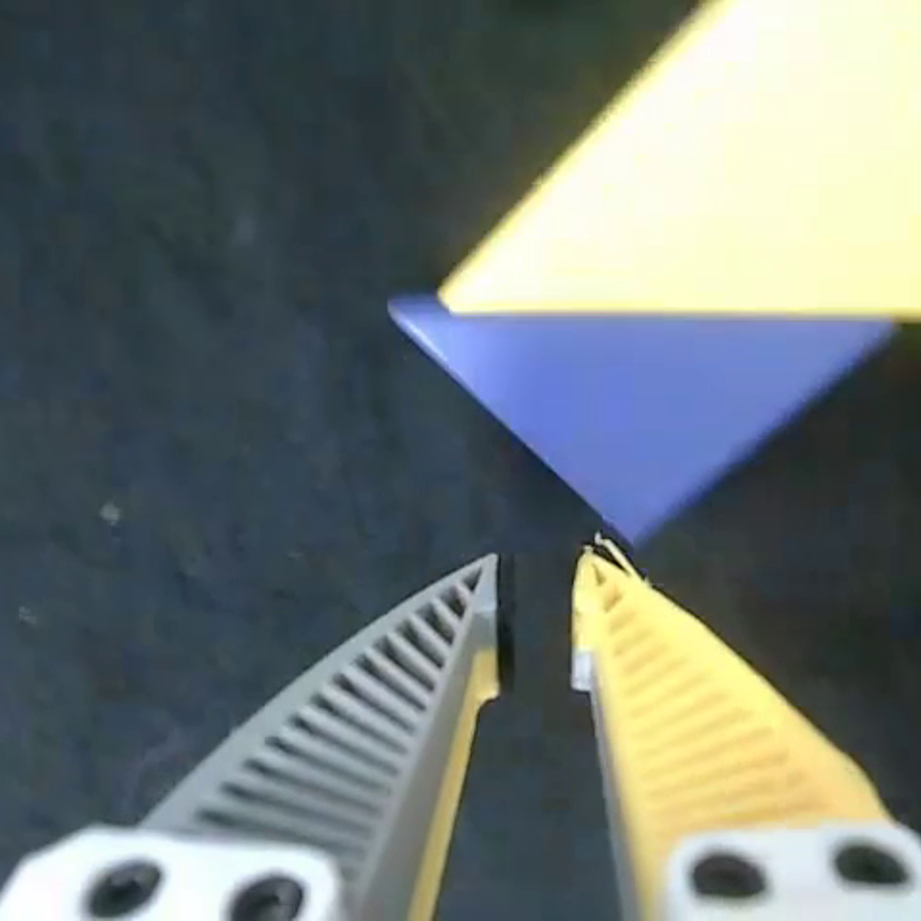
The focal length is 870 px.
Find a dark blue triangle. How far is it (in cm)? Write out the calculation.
Pixel: (639, 401)
Opposite edges: (629, 538), (640, 317)
Apparent span = √((640 − 629)² + (538 − 317)²) = 221 px
Real span ≈ 3.5 cm
Distance from the camera = focal length × real span / apparent span = 870 × 3.5 / 221 = 13.8 cm
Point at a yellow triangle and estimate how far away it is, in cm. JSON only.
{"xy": [822, 173], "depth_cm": 11.6}
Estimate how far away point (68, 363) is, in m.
0.132
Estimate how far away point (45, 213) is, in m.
0.124
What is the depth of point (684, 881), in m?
0.070
